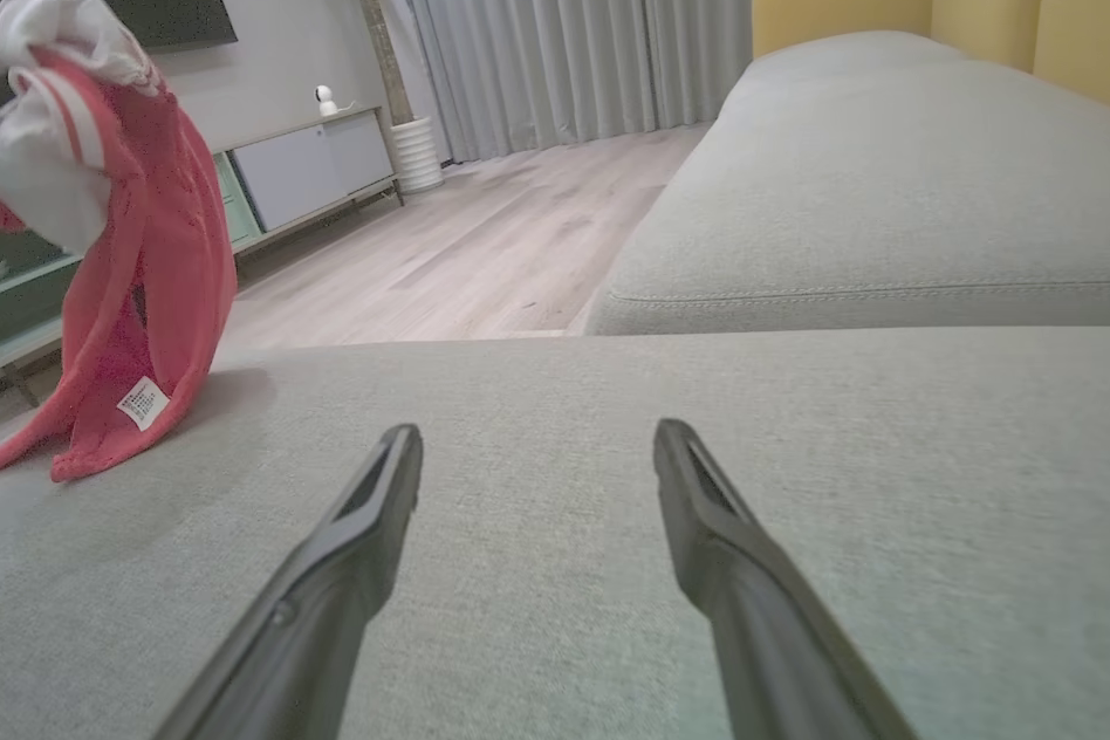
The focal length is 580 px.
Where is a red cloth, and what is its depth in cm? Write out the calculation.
Pixel: (162, 249)
Opposite edges: (91, 474), (147, 86)
Size in the image = √((147 − 91)² + (474 − 86)²) = 392 px
Real size ≈ 22.3 cm
Depth = focal length × real size / size in the image = 580 × 22.3 / 392 = 33.0 cm
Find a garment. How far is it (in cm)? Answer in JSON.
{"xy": [94, 146], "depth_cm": 27.8}
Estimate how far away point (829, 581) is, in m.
0.161
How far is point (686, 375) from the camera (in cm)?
28.5
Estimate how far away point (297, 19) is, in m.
2.762
